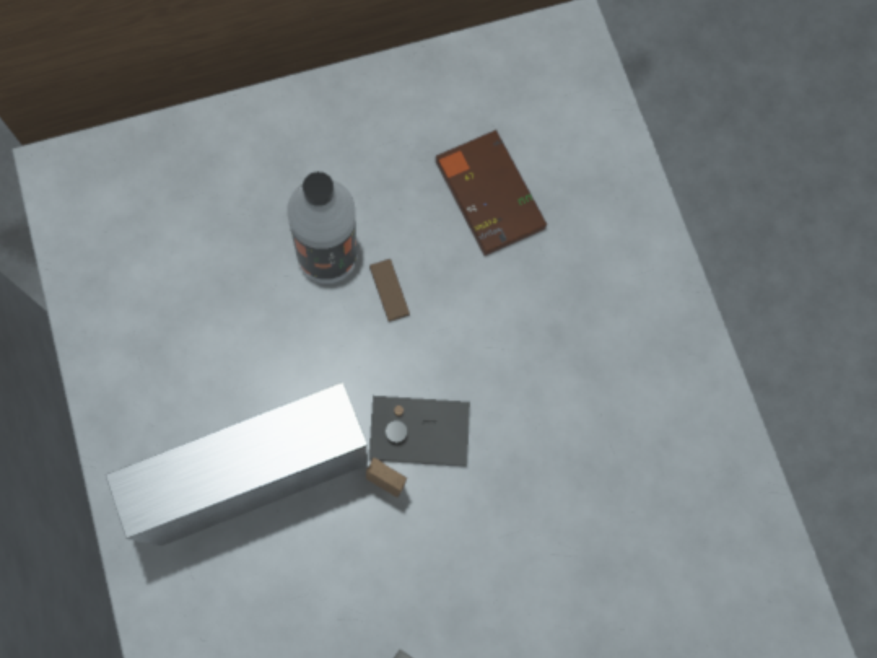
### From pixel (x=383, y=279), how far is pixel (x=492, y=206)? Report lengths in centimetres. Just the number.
15.0

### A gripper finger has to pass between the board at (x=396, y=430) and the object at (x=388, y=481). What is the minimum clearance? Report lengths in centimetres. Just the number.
0.7

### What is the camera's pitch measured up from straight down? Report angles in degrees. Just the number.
16

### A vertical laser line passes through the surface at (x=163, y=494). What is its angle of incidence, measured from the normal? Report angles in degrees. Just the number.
0

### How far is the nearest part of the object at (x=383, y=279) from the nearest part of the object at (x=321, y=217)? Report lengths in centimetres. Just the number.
1.6

